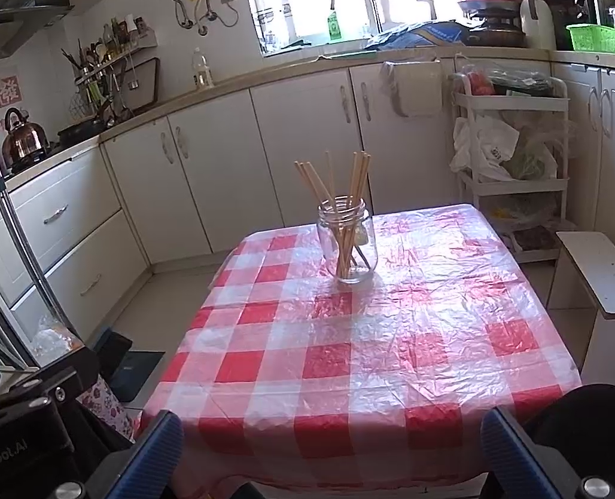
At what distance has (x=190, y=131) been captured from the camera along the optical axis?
138.7 centimetres

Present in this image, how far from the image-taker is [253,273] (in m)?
0.65

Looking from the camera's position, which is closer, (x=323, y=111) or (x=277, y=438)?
(x=277, y=438)

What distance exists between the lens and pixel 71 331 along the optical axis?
0.90 m

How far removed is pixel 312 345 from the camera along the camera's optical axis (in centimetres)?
44.4

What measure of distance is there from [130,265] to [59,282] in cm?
45.2

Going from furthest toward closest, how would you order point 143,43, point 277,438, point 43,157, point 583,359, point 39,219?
point 143,43, point 43,157, point 39,219, point 583,359, point 277,438

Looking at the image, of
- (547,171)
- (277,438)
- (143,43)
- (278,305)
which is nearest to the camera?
(277,438)

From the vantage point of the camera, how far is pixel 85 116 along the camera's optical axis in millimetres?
1761

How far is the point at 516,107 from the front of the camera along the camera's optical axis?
911 millimetres

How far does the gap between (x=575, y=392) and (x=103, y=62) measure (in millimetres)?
2275

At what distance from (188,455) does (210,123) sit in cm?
126.0

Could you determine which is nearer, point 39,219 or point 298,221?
point 39,219

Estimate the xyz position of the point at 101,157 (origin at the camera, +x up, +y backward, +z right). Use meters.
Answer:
(0.452, -1.455, -0.931)

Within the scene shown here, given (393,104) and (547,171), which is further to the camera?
(393,104)

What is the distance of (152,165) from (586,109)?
1.63 m

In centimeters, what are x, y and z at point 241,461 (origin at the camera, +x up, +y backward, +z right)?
(-23.9, -36.7, -8.0)

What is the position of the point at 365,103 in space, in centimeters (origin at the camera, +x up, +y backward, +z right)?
(52.8, -123.0, 19.6)

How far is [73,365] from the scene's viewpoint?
0.427 ft

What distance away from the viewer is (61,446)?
0.259 feet

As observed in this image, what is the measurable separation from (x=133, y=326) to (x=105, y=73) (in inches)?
54.59

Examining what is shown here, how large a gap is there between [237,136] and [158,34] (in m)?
0.98

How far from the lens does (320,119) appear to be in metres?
1.30
